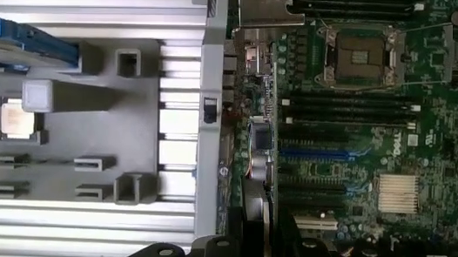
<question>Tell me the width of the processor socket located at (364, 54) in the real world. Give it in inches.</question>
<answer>3.3 inches</answer>
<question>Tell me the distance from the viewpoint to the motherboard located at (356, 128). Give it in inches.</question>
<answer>15.8 inches</answer>
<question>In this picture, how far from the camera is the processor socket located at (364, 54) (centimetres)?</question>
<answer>39.8 centimetres</answer>
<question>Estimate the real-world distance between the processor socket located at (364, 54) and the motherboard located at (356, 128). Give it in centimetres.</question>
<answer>8.7 centimetres</answer>
